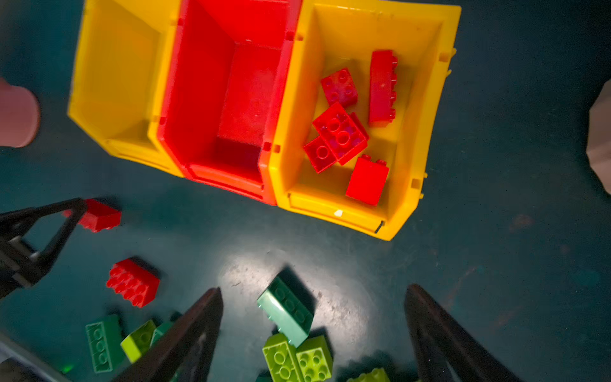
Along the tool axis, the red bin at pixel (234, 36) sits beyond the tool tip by 23.4 centimetres.
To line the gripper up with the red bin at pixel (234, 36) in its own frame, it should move 8.8 centimetres to the left and 12.1 centimetres up.
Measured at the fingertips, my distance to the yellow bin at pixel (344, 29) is 20.8 centimetres.
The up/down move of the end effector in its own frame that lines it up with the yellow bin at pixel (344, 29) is 11.8 centimetres up.
